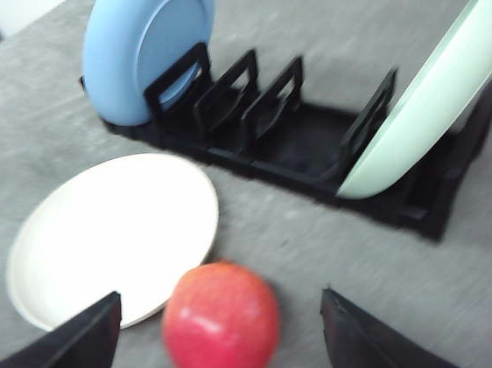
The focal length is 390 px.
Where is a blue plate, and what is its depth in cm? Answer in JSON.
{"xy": [136, 38], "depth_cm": 35.6}
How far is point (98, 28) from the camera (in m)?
0.335
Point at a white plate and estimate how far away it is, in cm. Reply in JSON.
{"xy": [131, 222], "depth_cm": 40.3}
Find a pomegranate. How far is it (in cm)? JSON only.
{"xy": [221, 315], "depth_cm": 23.8}
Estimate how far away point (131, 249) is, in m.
0.378
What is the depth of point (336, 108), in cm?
41.1
